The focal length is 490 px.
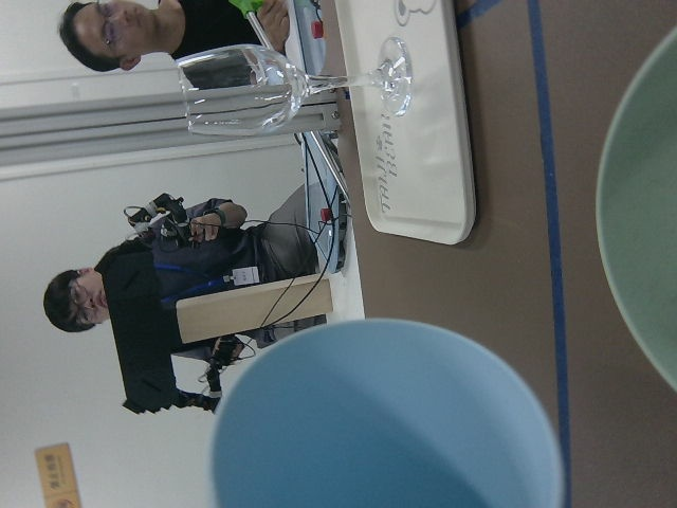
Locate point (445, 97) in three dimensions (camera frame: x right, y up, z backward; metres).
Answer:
(0.085, 0.126, -0.391)

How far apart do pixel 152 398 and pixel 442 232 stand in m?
1.032

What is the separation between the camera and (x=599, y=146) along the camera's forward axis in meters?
0.259

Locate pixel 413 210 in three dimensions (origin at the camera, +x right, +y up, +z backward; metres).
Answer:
(0.073, 0.046, -0.488)

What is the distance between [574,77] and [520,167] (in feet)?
0.227

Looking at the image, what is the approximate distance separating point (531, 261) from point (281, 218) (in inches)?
50.34

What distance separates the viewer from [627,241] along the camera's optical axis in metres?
0.193

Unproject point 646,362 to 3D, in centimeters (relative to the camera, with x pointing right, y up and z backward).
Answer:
(16.0, -5.5, -25.5)

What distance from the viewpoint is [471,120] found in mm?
367

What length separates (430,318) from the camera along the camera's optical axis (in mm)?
498

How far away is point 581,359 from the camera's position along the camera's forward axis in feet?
0.989

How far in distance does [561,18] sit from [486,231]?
0.154 meters

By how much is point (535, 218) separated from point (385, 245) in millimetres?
272

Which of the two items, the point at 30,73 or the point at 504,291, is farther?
the point at 30,73

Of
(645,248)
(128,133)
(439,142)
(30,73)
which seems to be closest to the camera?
(645,248)

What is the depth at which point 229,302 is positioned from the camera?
124.5 cm

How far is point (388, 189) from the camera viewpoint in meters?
0.538

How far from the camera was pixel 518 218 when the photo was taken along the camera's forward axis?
1.095 feet

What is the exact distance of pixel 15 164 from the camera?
0.559m

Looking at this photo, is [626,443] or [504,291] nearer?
[626,443]

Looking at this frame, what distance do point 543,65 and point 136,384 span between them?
1.178 m

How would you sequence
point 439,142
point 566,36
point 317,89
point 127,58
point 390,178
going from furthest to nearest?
point 127,58 → point 390,178 → point 317,89 → point 439,142 → point 566,36

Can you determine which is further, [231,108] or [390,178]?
[390,178]
